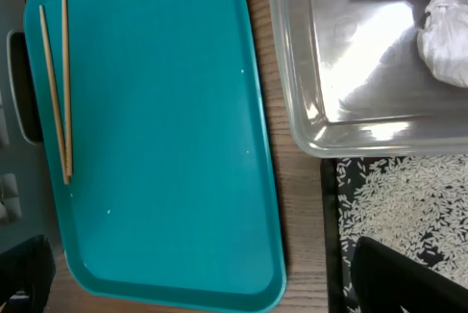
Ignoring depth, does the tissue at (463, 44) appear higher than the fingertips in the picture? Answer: yes
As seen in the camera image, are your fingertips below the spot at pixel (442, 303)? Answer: no
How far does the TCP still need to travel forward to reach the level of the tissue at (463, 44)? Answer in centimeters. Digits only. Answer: 14.3
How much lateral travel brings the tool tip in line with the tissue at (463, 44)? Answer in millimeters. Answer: right 174
